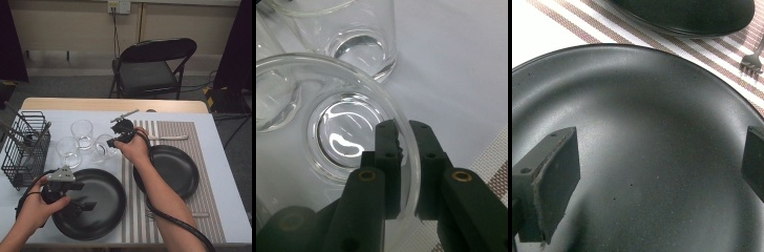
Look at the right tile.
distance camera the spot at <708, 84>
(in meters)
0.180 metres.
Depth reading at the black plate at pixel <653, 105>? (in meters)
0.176 metres.
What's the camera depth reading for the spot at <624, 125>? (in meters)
0.163 metres.
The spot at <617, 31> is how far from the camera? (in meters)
0.239 metres.
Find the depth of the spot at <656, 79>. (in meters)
0.181 metres.
